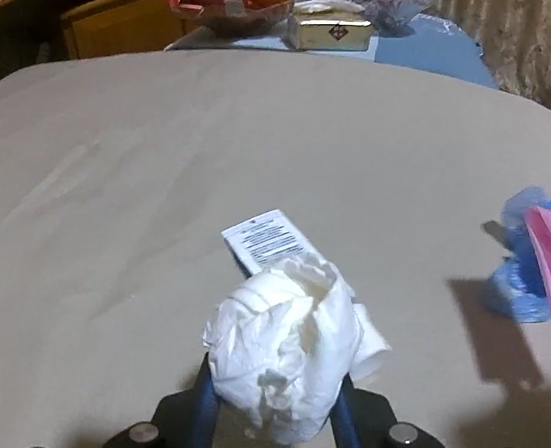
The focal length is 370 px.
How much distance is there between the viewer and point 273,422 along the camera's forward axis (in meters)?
0.091

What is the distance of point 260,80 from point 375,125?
0.169m

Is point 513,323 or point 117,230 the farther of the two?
point 117,230

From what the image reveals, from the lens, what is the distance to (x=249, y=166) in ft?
1.032

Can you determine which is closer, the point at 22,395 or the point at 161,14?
the point at 22,395

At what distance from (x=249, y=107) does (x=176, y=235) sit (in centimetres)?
19.8

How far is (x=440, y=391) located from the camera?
0.561ft

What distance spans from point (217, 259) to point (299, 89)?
274 millimetres

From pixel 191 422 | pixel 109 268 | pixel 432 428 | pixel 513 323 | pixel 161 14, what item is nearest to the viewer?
pixel 191 422

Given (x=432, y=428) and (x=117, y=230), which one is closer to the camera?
(x=432, y=428)

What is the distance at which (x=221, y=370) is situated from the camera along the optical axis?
0.095 metres

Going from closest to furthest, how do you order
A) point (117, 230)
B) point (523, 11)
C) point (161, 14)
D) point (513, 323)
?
point (513, 323)
point (117, 230)
point (161, 14)
point (523, 11)

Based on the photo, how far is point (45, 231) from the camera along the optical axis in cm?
26.7

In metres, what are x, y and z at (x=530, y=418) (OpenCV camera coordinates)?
(0.147, 0.104, 0.153)

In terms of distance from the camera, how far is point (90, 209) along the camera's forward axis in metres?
0.283

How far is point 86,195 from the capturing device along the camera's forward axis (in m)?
0.297

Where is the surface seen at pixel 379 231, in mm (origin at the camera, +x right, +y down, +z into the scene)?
(73, 5, 257)

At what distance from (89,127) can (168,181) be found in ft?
0.577

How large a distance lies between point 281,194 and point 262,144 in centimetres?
7.4

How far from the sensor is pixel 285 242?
245mm

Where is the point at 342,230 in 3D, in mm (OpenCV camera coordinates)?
(47, 4, 258)

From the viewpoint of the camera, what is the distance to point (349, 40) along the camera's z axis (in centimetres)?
53.4

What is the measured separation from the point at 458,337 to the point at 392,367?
0.048m
